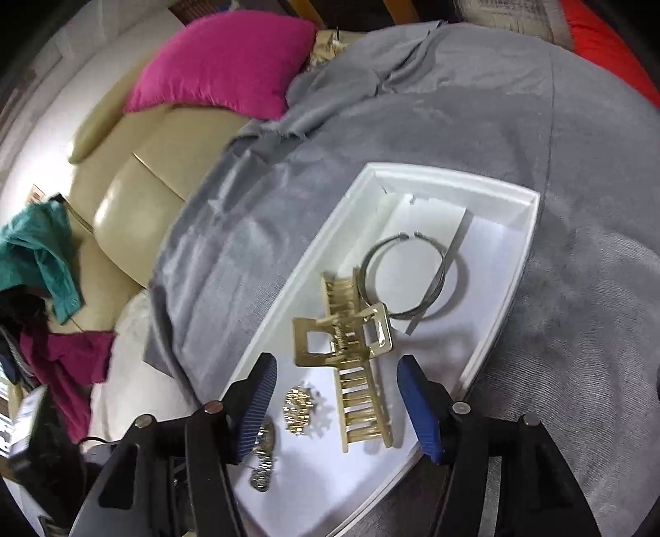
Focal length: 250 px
[INFO] farther from lens, pixel (175, 333) or pixel (470, 268): Pixel (175, 333)
[INFO] pixel (176, 395) vs pixel (338, 353) nearer: Pixel (338, 353)
[INFO] straight-line distance pixel (477, 290) to pixel (470, 268): 0.016 meters
[INFO] distance from camera to pixel (477, 290): 0.139 meters
[INFO] Euclidean distance pixel (511, 344) to pixel (407, 489): 0.110 meters
[INFO] range pixel (175, 333) to pixel (176, 395): 0.097 meters
